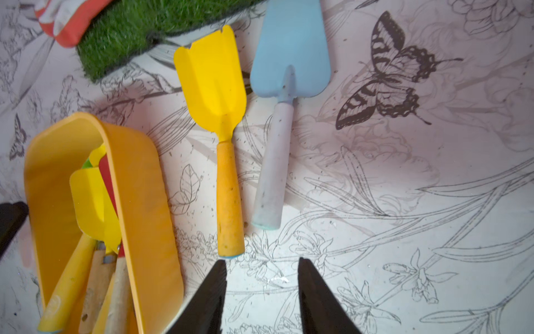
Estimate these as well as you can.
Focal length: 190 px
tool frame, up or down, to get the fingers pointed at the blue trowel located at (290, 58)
Up.
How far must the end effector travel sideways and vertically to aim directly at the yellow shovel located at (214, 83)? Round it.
Left: 0.05 meters and up: 0.07 meters.
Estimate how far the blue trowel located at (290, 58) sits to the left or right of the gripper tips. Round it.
Right: 0.02 meters.
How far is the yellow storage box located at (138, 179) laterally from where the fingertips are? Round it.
Left: 0.13 meters.
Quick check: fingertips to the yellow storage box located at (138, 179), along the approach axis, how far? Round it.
Approximately 0.10 meters.
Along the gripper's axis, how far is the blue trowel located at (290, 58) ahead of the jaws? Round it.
Approximately 0.13 meters.
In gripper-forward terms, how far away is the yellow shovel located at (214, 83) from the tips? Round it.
Approximately 0.15 meters.
